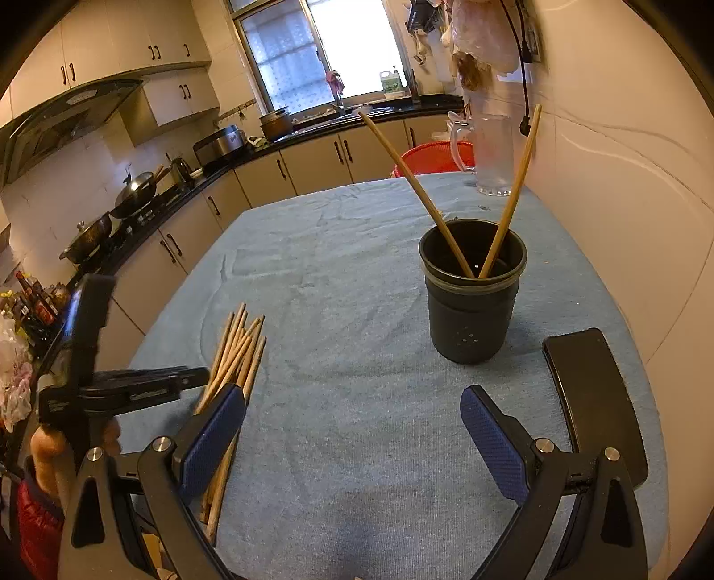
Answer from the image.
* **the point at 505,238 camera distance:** 0.189 m.
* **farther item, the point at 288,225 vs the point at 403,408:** The point at 288,225.
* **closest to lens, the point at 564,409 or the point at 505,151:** The point at 564,409.
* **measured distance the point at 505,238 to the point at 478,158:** 0.328 m.
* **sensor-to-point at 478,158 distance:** 0.407 m.
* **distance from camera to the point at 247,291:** 0.394 m.
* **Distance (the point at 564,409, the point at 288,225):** 0.537 m.
